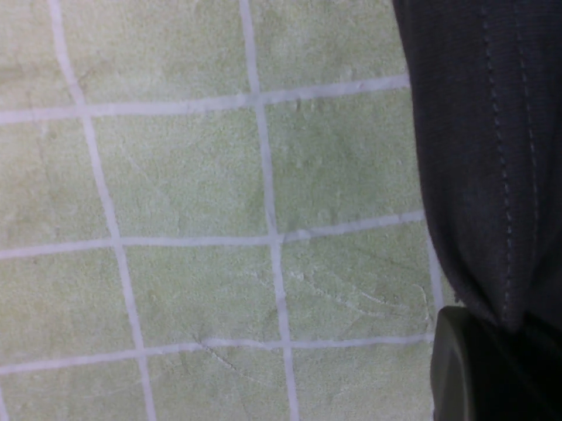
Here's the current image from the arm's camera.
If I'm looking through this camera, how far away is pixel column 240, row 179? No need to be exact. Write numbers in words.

Fifteen centimetres.

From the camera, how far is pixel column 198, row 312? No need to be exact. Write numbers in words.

Seventeen centimetres.

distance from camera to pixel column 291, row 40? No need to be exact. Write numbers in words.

Fourteen centimetres.

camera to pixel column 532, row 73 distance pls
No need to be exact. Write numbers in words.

Twelve centimetres.

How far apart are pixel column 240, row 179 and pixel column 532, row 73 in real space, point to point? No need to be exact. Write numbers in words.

Eight centimetres.

